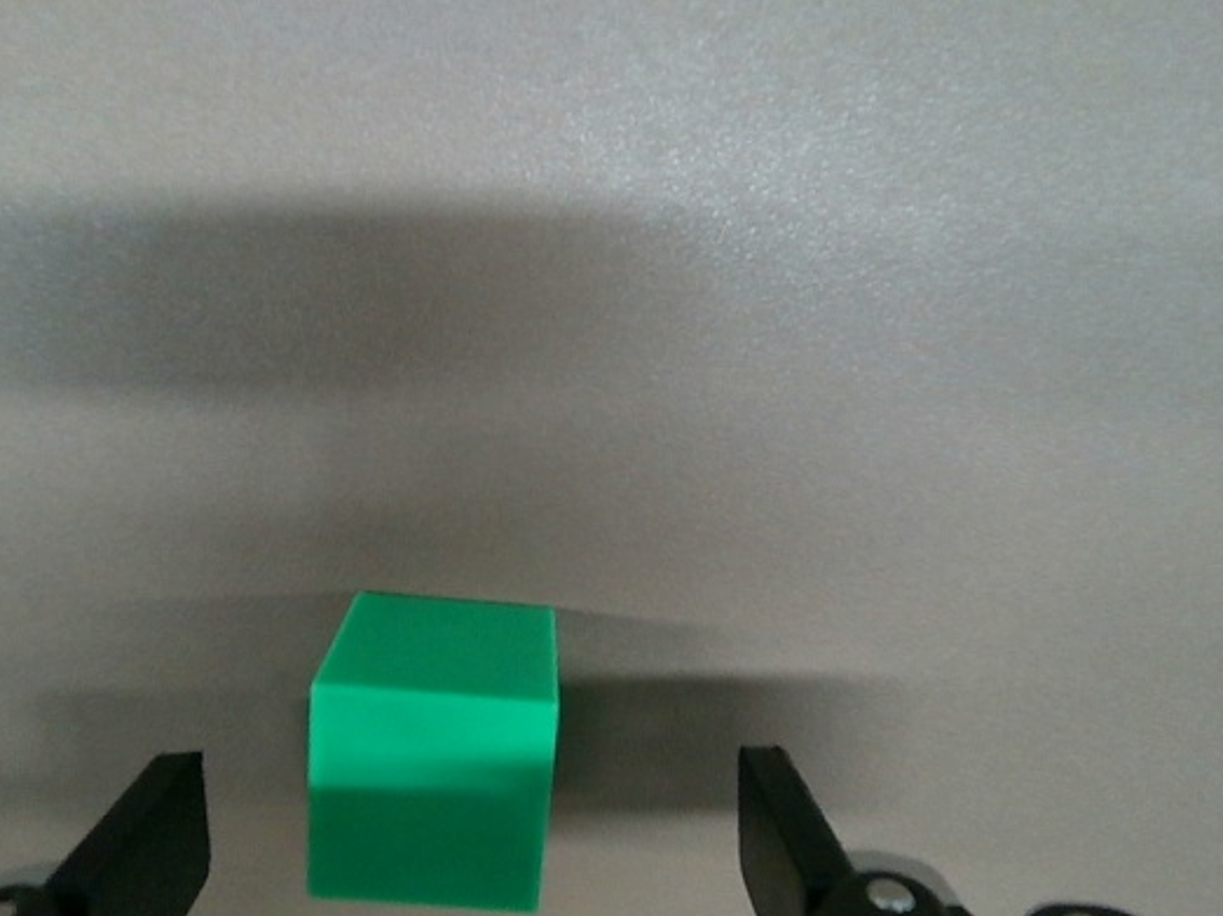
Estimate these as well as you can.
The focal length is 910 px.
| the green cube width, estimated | 3.4 centimeters |
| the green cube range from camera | 12.9 centimeters |
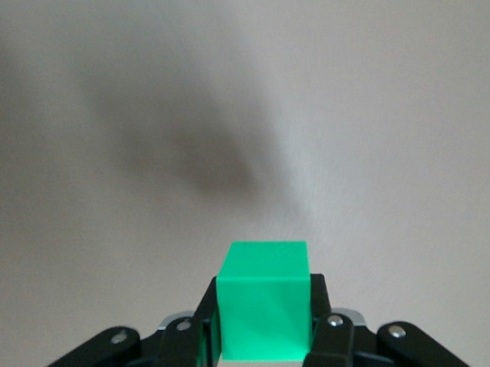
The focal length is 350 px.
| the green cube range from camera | 12.6 centimeters |
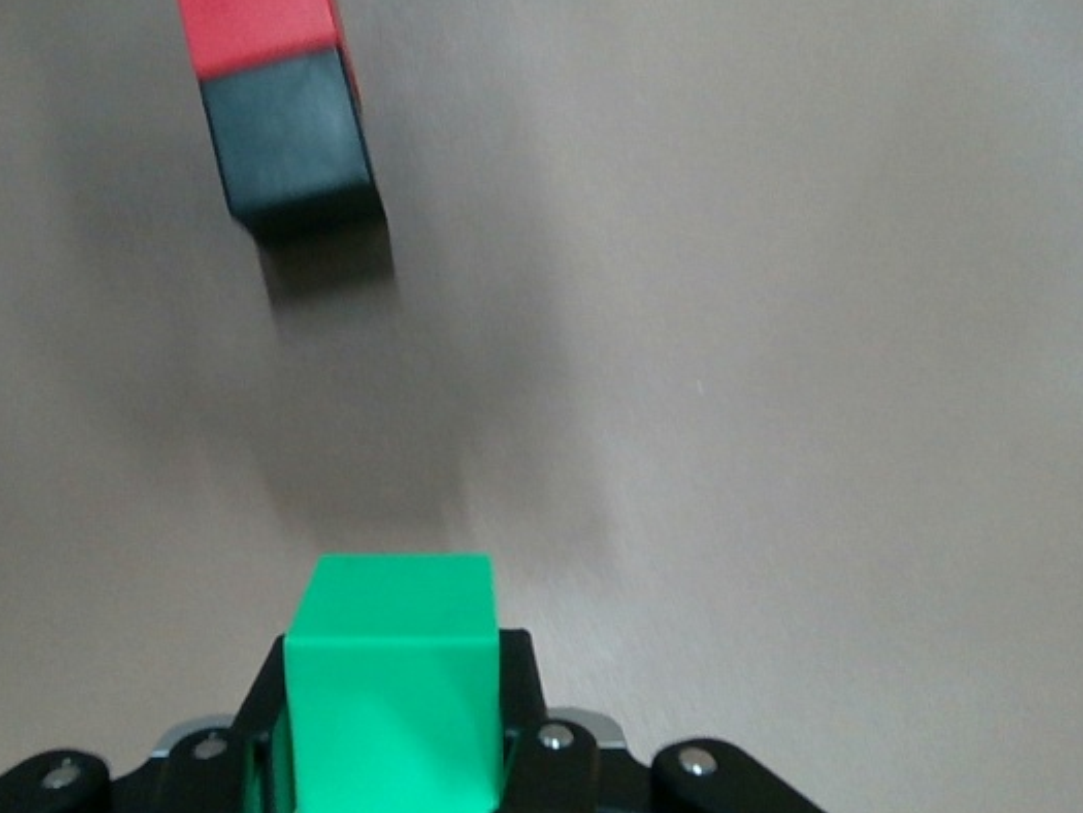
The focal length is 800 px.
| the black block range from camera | 18.0 centimeters |
